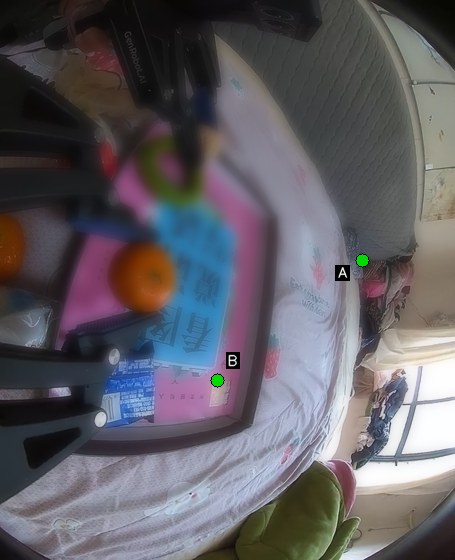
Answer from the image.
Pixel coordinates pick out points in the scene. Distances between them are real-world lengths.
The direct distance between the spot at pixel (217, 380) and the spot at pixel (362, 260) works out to 168 cm.
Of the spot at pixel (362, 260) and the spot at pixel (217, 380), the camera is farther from the spot at pixel (362, 260).
